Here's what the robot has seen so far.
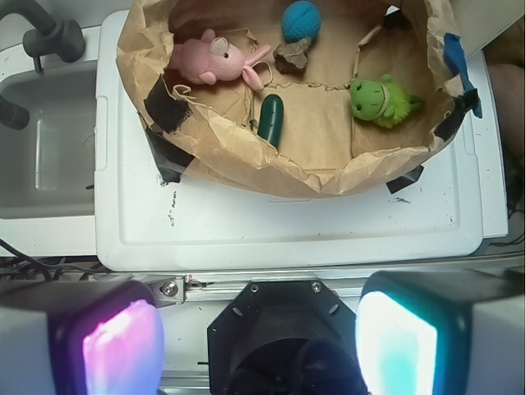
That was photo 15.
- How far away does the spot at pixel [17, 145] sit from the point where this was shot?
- 36.1 centimetres, roughly.
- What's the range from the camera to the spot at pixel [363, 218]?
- About 27.8 centimetres from the camera.
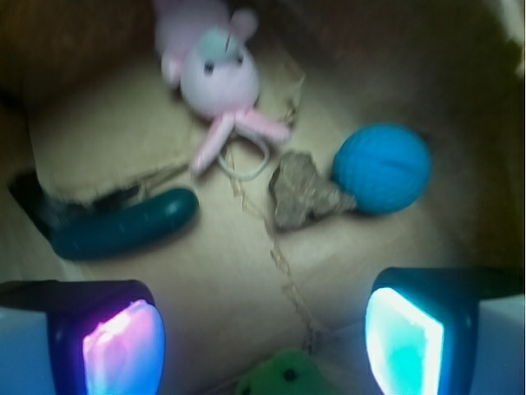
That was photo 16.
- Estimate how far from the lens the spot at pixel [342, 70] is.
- 14.3 centimetres or so.
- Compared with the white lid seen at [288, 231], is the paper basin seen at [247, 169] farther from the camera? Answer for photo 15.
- No
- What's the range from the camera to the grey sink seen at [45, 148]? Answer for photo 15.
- Depth: 37.9 centimetres.
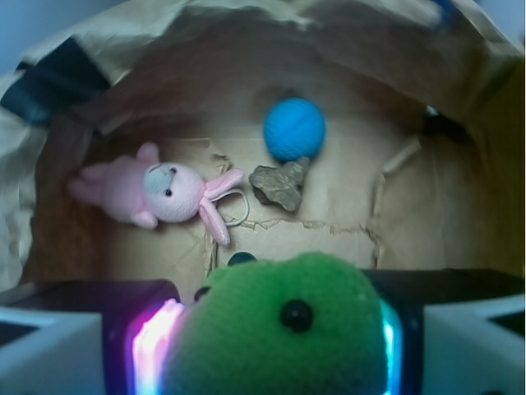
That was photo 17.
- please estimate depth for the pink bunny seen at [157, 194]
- Close to 15.9 centimetres.
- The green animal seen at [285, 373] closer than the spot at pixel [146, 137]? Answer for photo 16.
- Yes
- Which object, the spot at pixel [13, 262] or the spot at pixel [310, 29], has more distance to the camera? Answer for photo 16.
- The spot at pixel [310, 29].
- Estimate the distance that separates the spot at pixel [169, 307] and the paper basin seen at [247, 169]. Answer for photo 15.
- approx 19.2 centimetres
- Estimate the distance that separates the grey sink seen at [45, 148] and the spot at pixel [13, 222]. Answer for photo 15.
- Just about 12.5 centimetres.
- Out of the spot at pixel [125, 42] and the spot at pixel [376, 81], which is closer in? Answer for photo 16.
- The spot at pixel [376, 81] is nearer.
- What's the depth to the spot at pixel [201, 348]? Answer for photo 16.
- It's 13.1 centimetres away.
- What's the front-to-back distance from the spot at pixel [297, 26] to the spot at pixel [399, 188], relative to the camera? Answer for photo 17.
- 6.5 centimetres more distance.
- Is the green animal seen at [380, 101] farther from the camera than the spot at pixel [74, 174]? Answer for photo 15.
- No
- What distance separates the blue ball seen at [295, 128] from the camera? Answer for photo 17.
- It's roughly 16.1 centimetres from the lens.
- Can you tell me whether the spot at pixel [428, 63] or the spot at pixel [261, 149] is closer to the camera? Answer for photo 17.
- The spot at pixel [428, 63] sits closer.
